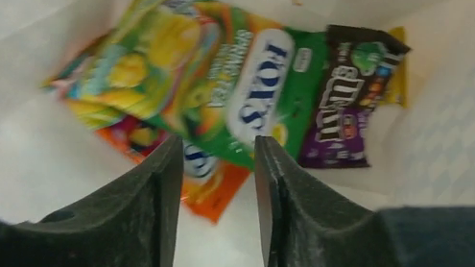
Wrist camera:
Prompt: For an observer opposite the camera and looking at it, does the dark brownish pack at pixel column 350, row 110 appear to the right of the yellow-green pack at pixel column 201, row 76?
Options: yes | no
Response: no

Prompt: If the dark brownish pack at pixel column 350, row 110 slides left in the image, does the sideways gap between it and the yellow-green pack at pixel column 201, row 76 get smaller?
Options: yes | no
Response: yes

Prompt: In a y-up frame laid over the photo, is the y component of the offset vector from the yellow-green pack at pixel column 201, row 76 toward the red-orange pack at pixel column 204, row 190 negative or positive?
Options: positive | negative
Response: negative

